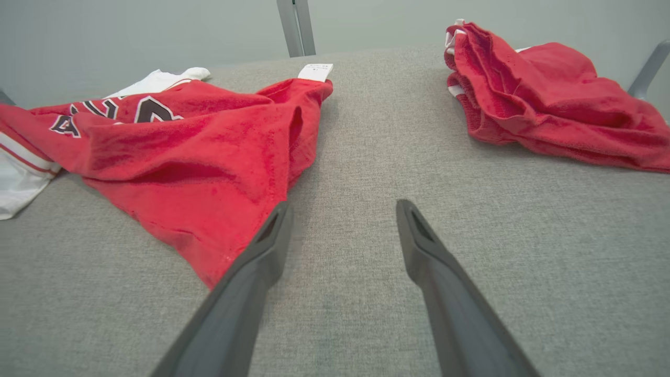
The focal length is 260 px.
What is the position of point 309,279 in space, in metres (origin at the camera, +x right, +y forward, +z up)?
(-0.015, 0.156, -0.056)

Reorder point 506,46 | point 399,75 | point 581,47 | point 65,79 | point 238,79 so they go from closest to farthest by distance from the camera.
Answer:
point 506,46 < point 399,75 < point 238,79 < point 581,47 < point 65,79

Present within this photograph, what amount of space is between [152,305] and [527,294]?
0.22 meters

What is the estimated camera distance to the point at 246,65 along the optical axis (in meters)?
0.40

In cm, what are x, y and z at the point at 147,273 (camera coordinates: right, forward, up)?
(-12.4, 16.9, -5.7)

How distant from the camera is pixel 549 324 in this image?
129 mm

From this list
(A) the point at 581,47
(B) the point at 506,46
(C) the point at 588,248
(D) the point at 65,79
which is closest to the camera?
(C) the point at 588,248

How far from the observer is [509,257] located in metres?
0.15

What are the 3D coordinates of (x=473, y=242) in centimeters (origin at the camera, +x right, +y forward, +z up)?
(8.7, 15.8, -3.4)

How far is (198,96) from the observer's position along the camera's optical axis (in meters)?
0.25

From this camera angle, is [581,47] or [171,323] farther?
[581,47]

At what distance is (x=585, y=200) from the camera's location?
169 mm

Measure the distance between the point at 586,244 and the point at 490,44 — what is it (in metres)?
0.17

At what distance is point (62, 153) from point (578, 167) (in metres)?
0.42

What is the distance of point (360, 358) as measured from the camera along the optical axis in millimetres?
132

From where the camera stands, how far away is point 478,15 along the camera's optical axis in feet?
2.06

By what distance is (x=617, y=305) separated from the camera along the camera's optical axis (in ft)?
0.42

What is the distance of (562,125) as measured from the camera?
180mm

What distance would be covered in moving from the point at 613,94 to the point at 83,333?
39.4 cm

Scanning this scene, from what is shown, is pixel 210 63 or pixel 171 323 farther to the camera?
pixel 210 63

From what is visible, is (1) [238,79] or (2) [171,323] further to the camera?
(1) [238,79]

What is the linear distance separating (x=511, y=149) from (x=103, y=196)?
34.3cm

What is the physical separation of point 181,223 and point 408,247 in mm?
154
